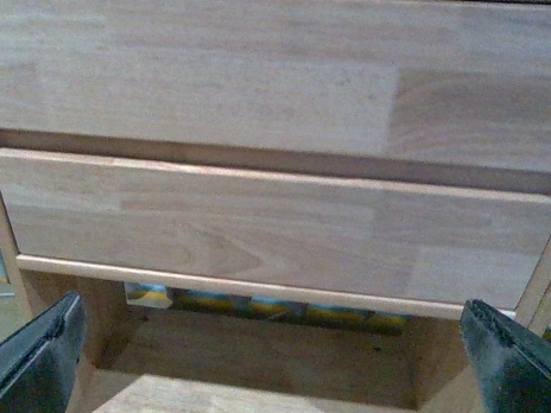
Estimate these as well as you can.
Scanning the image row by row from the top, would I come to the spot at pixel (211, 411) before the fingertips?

no

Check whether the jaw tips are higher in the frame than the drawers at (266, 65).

no

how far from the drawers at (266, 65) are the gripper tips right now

roughly 32.0 cm

